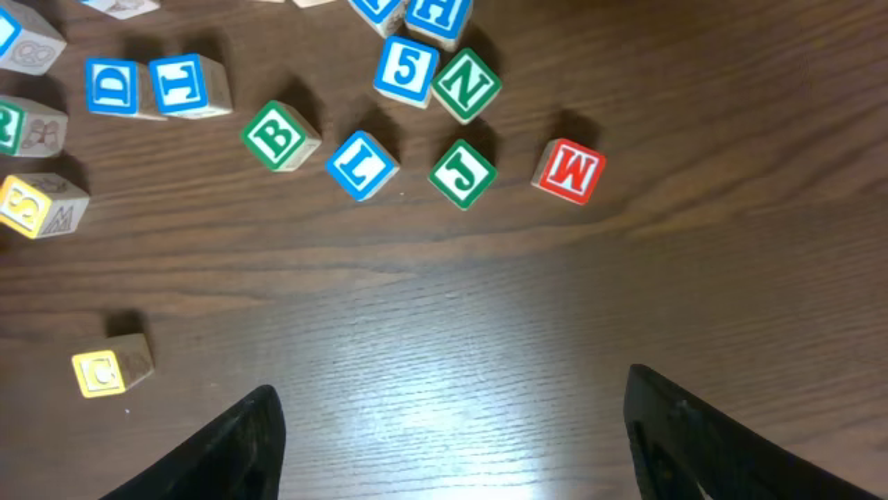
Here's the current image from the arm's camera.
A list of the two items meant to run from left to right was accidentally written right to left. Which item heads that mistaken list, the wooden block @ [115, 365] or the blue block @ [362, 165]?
the blue block
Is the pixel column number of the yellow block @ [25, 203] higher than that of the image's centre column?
no
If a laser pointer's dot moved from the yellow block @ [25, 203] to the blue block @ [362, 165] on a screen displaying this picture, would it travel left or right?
right
